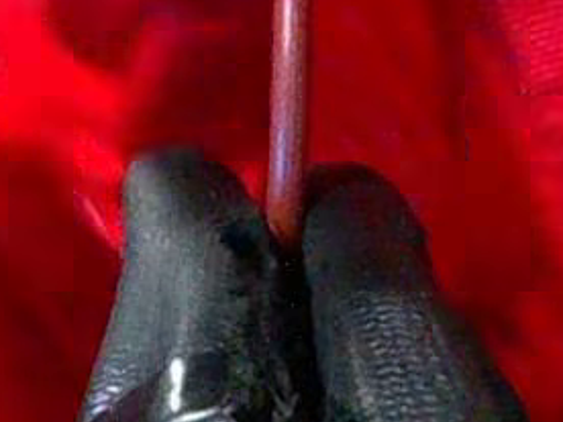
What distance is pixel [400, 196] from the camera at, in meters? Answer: Its depth is about 0.088 meters.
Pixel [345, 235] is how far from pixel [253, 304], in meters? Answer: Somewhere around 0.015 meters.
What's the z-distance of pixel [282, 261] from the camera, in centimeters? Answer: That's 7.8 centimeters.
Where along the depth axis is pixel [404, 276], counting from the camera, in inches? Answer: Looks like 2.9 inches.
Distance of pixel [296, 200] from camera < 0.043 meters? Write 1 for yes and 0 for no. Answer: 0
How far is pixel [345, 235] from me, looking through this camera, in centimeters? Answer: I'd estimate 7.9 centimeters.
